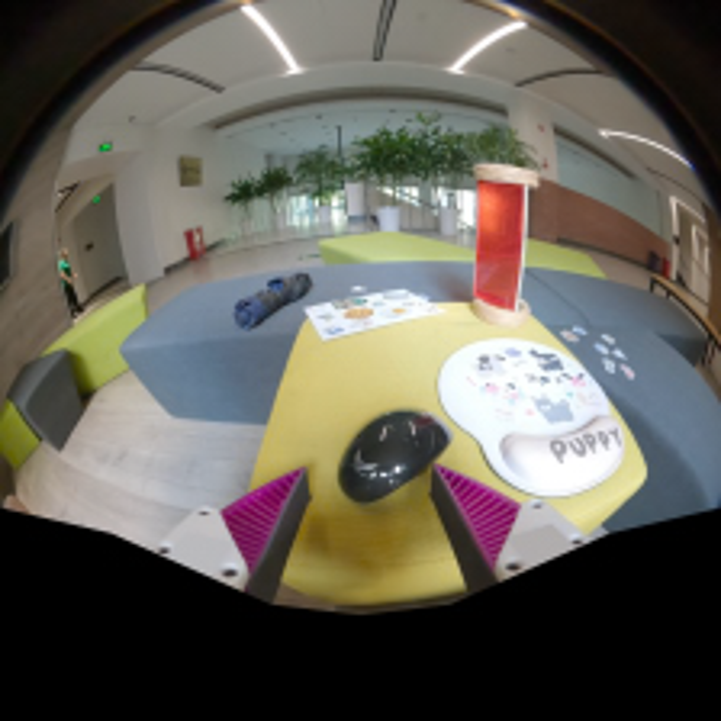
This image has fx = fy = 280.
Operator: What depth does the camera see the surface at x=529, y=326 at?
Robot: 403 millimetres from the camera.
Operator: Identify whichever of the surface at x=297, y=288 and the surface at x=175, y=191 lies farther from the camera.
Robot: The surface at x=175, y=191, by depth.
Operator: Give me the range from the camera to the surface at x=194, y=223.
Robot: It's about 4228 millimetres away.
Operator: Give the depth of the surface at x=236, y=513 relative to the camera.
Robot: I'd estimate 96 millimetres.
Operator: Calculate the distance from the surface at x=236, y=513 to the surface at x=313, y=413.
Robot: Around 190 millimetres, point to point.
Operator: Which one is farther, camera-wise: the surface at x=523, y=165 or the surface at x=313, y=413?
Robot: The surface at x=523, y=165 sits farther back.
